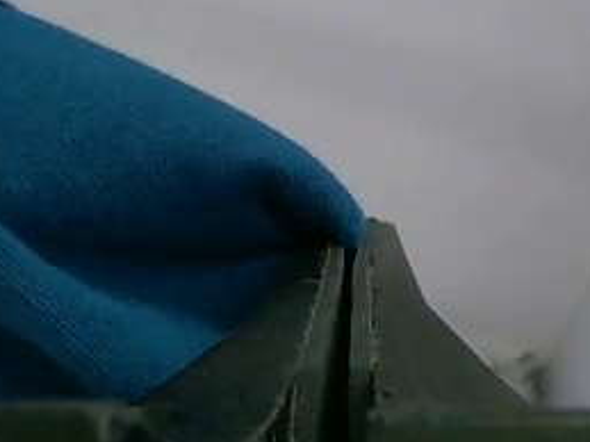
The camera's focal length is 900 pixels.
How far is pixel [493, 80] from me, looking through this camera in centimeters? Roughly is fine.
74cm.
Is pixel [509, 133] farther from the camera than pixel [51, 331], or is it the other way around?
Pixel [509, 133].
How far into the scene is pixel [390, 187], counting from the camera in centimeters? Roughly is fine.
82cm.
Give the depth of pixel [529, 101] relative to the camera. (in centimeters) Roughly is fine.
75cm.
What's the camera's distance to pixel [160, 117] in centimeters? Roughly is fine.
13cm.
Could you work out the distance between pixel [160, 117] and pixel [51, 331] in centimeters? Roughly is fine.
3cm.
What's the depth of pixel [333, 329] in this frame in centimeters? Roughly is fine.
10cm.
